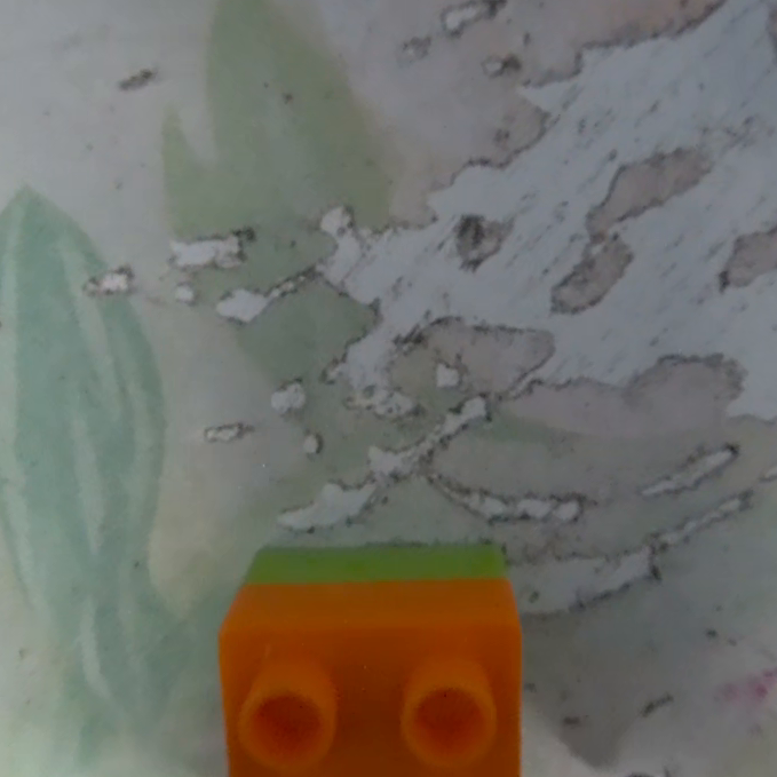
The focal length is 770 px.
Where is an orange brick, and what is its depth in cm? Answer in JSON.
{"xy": [373, 672], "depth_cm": 8.0}
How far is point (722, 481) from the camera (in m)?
0.097
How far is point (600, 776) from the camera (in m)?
0.104
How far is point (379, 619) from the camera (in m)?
0.081
